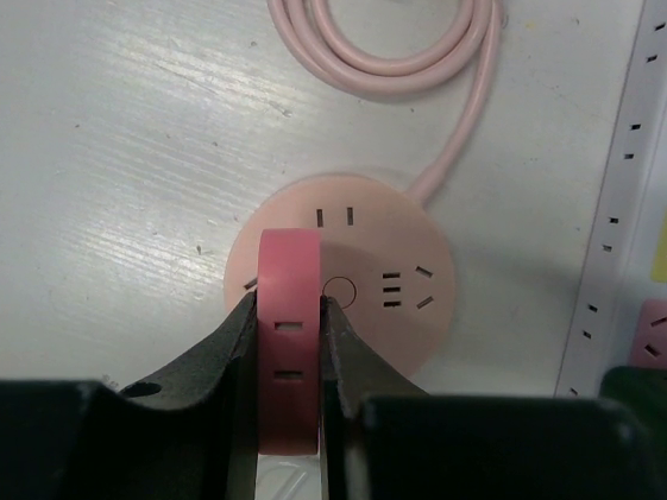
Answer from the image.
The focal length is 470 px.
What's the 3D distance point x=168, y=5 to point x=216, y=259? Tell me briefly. Roughly 0.118 m in a straight line.
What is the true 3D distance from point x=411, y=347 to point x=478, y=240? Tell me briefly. ~0.064 m
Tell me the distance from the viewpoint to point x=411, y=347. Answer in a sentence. I'd say 0.207 m.
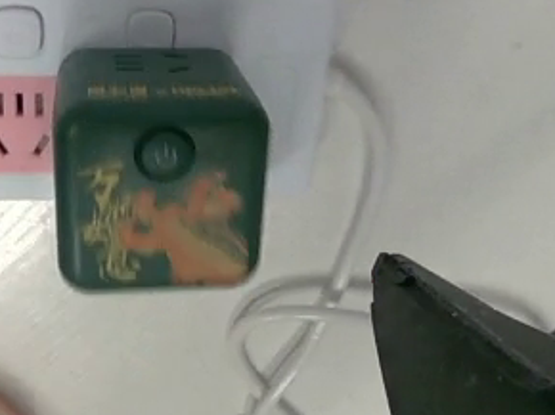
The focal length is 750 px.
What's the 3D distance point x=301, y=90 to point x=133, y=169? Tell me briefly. Roughly 0.085 m in a straight line.
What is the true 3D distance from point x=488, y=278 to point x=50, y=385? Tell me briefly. ~0.202 m
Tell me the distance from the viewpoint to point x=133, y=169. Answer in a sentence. I'd say 0.190 m.
